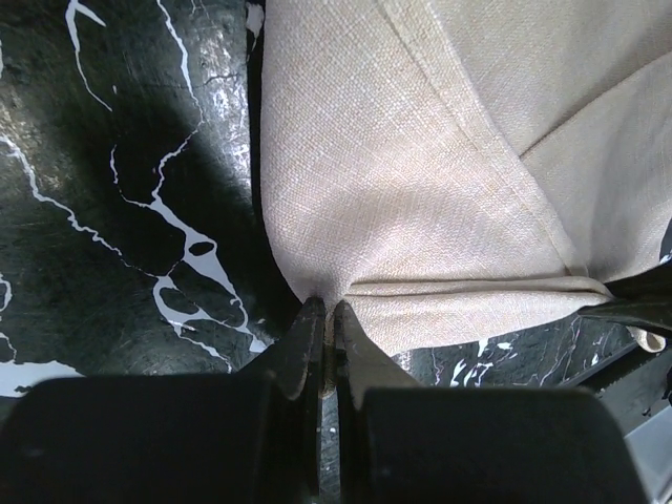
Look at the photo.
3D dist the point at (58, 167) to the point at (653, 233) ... 284 mm
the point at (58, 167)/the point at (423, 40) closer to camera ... the point at (58, 167)
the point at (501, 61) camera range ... 143 mm
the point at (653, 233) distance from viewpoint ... 233 mm
